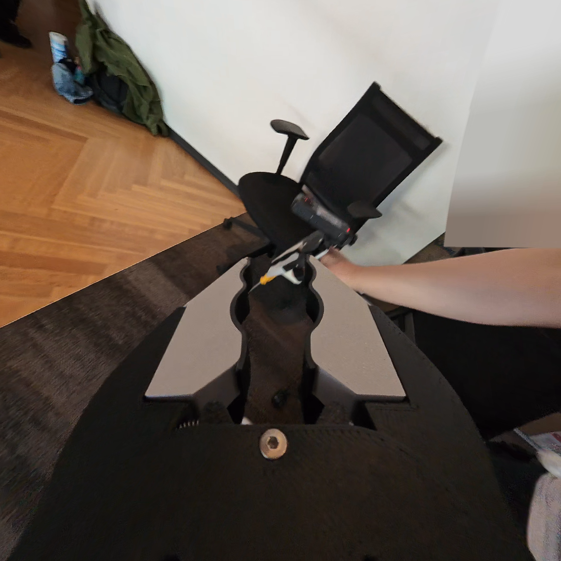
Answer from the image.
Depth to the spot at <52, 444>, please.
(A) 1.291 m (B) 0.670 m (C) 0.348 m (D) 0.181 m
(B)
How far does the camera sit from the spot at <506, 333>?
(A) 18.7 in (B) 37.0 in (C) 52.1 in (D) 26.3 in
(A)
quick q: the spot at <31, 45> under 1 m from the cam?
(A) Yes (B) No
(B)
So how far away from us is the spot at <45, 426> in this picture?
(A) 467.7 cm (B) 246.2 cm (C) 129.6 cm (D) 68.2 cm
(D)
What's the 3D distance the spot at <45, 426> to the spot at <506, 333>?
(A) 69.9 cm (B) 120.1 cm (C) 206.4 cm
(B)
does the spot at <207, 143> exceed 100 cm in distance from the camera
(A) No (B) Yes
(B)
